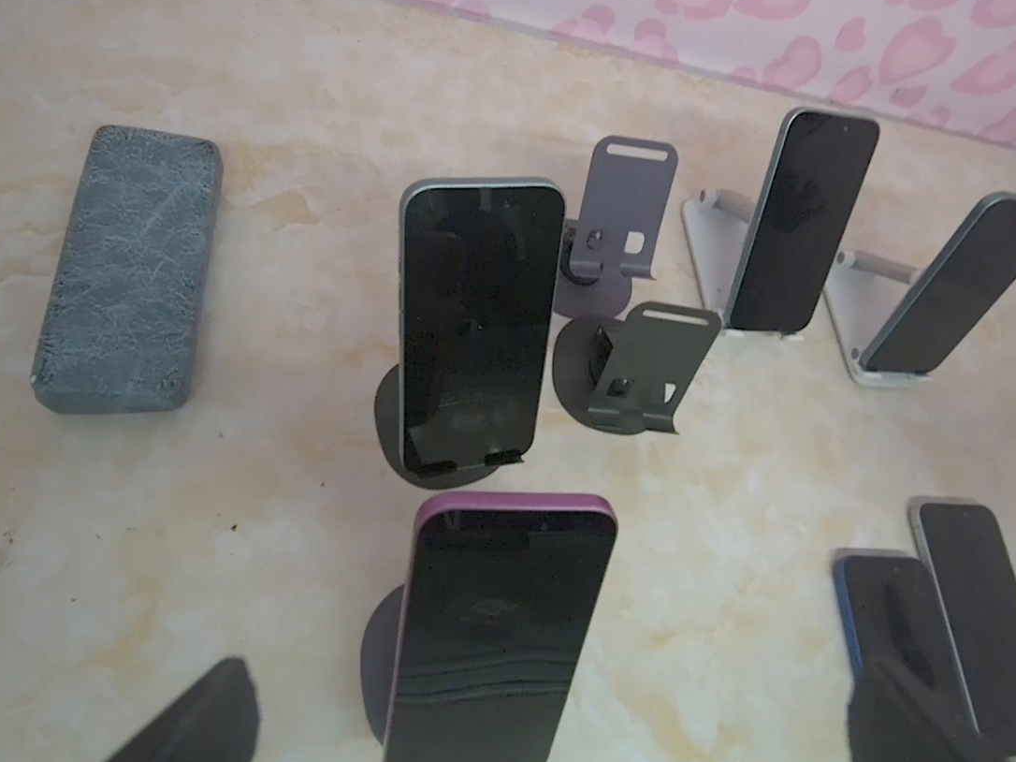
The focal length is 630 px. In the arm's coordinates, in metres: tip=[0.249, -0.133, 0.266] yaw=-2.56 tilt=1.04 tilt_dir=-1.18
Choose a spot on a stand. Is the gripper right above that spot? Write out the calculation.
Stand: at (620, 367)
Going straight down, the gripper lands at: (409, 723)
Offset right in the image ≈ 0.102 m
Offset up in the image ≈ 0.168 m
Image right, in the arm's axes = (cos(yaw), sin(yaw)) = (cos(-2.56), sin(-2.56)) = (-0.836, -0.549)
Image up, in the arm's axes = (-sin(yaw), cos(yaw)) = (0.549, -0.836)
Move = offset right × image right + offset up × image up = 0.102 × (-0.836, -0.549) + 0.168 × (0.549, -0.836) = (0.007, -0.196) m
Target = tip + move = (0.249, -0.133) + (0.007, -0.196) = (0.256, -0.329) m
Length of the move = √(0.007² + (-0.196)²) = 0.196 m
Lined up (within 0.02 m)? 0.196 ≥ 0.02, so no
